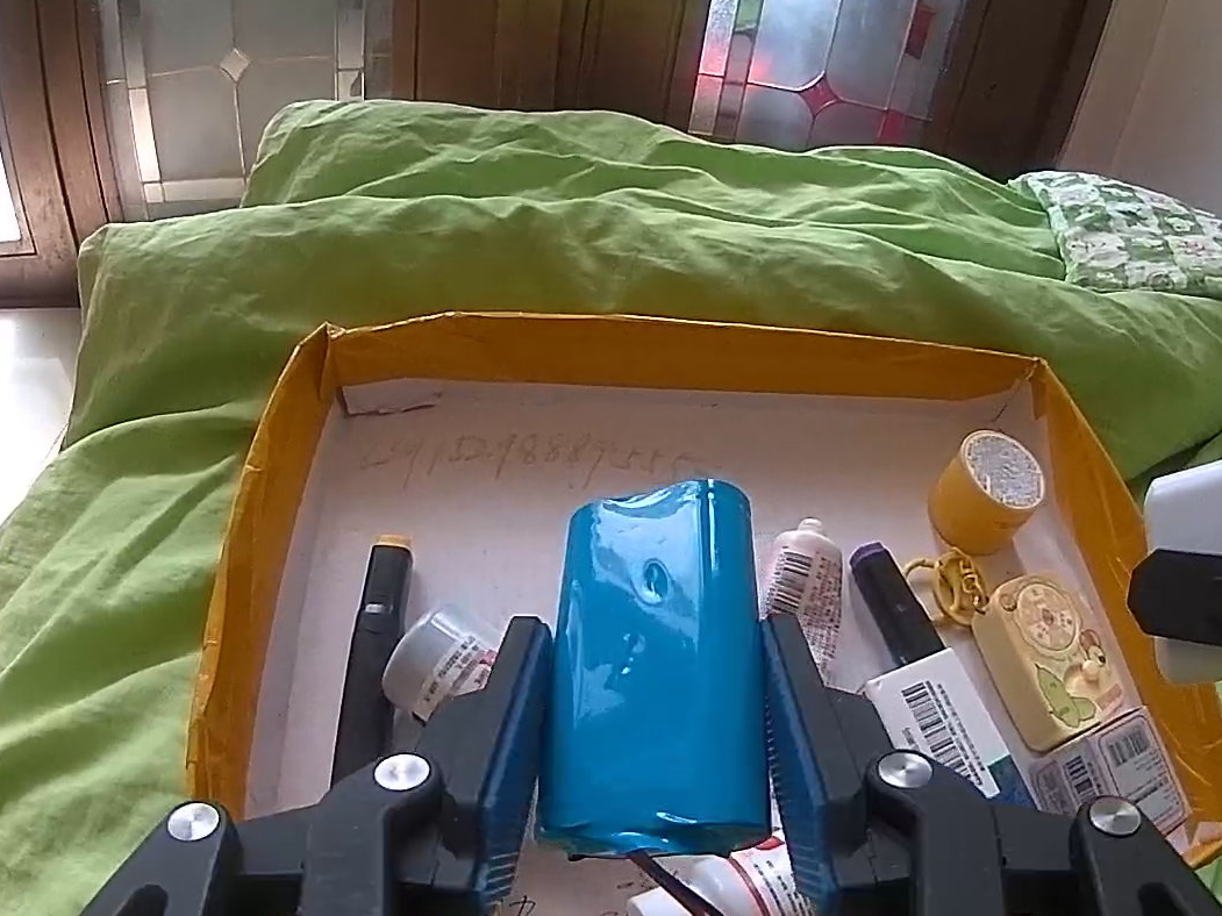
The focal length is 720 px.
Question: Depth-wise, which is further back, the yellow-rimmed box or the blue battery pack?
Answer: The yellow-rimmed box, I'd say.

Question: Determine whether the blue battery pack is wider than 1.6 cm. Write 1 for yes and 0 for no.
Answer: 1

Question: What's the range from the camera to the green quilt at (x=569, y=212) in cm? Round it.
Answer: Approximately 30 cm.

